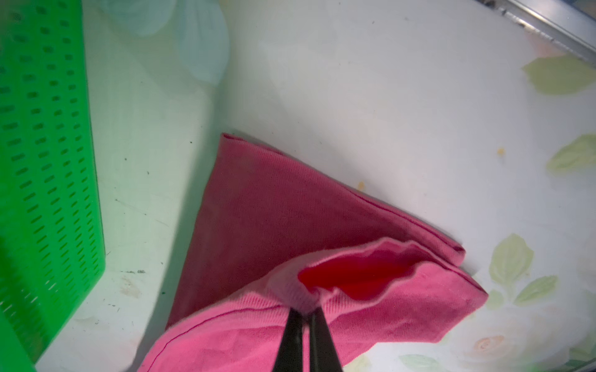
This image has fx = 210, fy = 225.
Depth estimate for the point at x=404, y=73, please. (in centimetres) Approx. 12.4 centimetres.
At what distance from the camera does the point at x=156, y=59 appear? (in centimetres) Approx. 13.2 centimetres.
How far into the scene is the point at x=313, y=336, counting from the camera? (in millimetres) Approx. 73 millimetres.
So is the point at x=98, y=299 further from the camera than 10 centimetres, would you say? Yep.
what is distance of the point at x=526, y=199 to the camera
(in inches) Approx. 6.0 inches.
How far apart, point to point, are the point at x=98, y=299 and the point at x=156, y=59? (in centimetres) Approx. 27.1 centimetres.
